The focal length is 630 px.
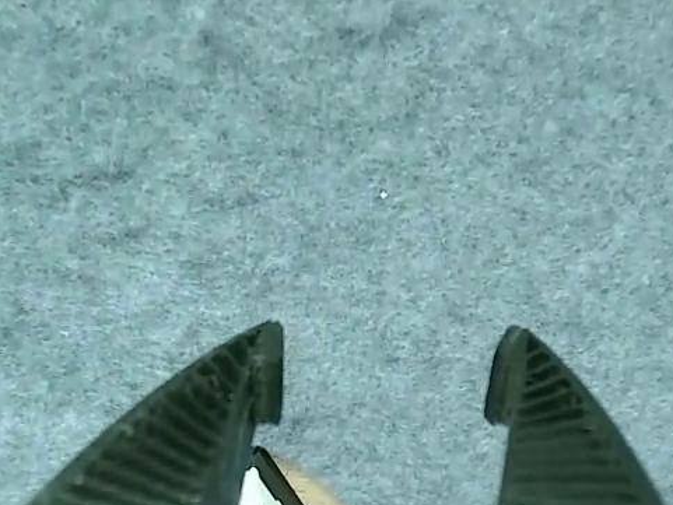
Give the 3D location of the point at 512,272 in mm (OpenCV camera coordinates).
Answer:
(58, 6, 209)

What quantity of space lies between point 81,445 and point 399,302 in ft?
0.379

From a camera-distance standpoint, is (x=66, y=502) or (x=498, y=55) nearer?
(x=66, y=502)

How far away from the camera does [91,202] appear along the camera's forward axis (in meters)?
0.190

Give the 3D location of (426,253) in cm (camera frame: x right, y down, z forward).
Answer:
(2.9, 0.0, 20.4)

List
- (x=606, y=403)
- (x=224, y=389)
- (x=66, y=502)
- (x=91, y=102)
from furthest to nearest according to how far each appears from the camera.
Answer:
1. (x=606, y=403)
2. (x=91, y=102)
3. (x=224, y=389)
4. (x=66, y=502)

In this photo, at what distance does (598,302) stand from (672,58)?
81 mm

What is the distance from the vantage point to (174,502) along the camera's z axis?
83mm

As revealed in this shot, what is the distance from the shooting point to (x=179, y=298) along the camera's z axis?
200 millimetres

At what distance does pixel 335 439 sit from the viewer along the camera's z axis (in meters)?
0.219

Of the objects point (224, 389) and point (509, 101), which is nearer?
point (224, 389)

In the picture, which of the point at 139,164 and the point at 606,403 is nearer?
the point at 139,164

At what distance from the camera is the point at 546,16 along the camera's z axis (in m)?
0.190

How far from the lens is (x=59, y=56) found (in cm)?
17.9

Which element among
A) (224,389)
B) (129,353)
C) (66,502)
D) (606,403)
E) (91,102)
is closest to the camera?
(66,502)

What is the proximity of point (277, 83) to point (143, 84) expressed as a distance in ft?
0.129

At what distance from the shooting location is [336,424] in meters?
0.218

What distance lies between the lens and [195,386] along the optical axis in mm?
104

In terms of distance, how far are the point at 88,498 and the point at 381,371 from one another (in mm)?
140

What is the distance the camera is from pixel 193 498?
0.277 feet

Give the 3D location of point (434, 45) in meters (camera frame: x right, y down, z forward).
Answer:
(0.030, -0.062, 0.188)

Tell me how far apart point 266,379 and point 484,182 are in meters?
0.114

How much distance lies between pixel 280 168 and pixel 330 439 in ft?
0.311
